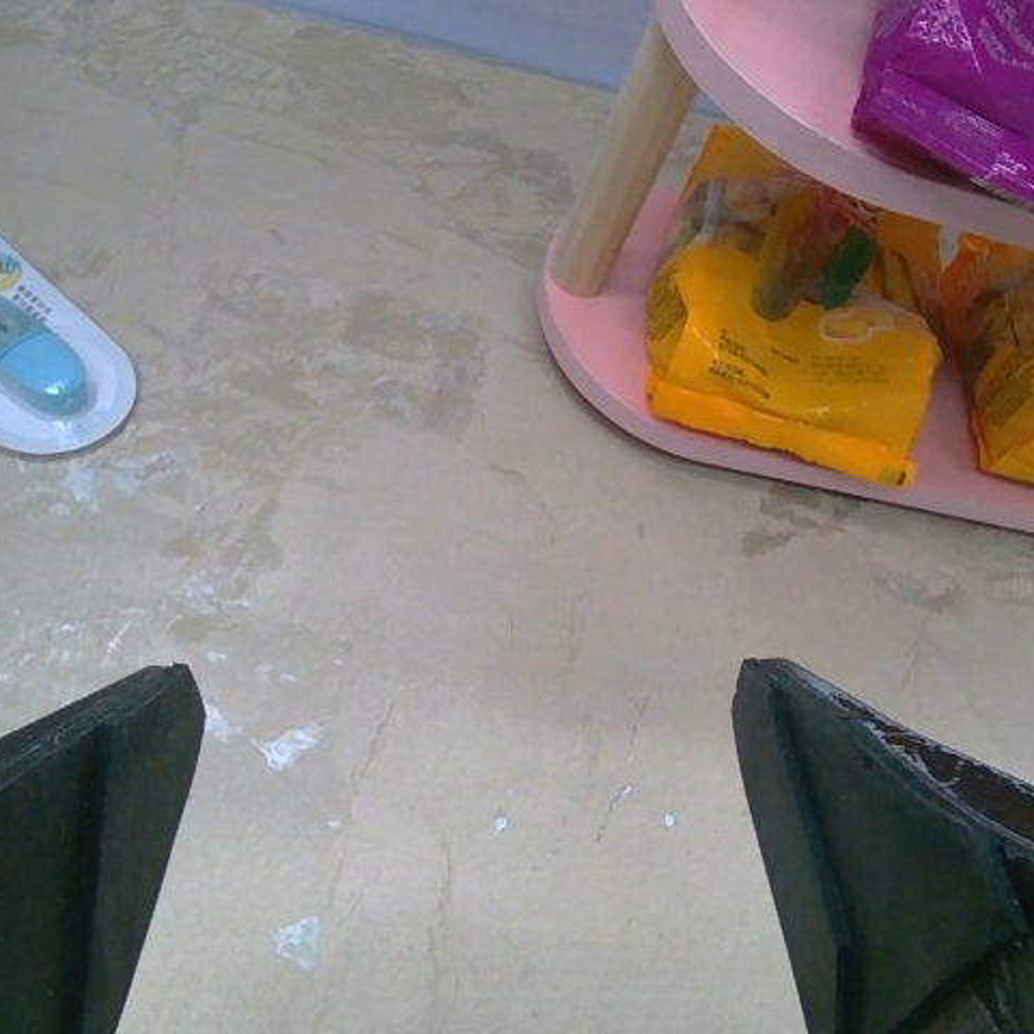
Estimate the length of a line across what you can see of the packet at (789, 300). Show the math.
Real span ≈ 13.4 cm
Edge pixels: (661, 262), (938, 345)
Span in pixels = √((938 - 661)² + (345 - 262)²) = 289 px
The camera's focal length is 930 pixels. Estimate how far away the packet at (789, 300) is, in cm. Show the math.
Distance from the camera = focal length · real span / span in pixels = 930 · 13.4 / 289 = 43.1 cm
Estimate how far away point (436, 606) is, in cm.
39.9
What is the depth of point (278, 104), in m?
0.53
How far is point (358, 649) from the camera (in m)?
0.38
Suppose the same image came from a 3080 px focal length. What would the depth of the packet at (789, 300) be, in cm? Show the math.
Distance from the camera = focal length · real span / span in pixels = 3080 · 13.4 / 289 = 142.8 cm
